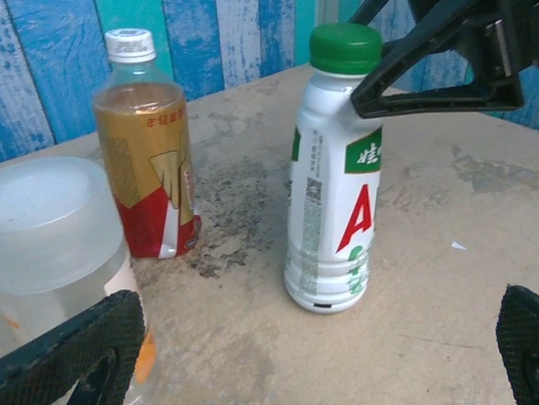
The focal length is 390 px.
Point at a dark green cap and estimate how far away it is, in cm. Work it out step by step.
Position in the image: (345, 47)
Endpoints: (309, 48), (381, 48)
Apparent size = 381 - 309 = 72 px
True size ≈ 3.9 cm
Depth = focal length * true size / apparent size = 390 * 3.9 / 72 = 21.1 cm
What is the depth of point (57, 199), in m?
0.162
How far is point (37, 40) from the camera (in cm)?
46.2
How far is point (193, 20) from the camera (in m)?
0.612
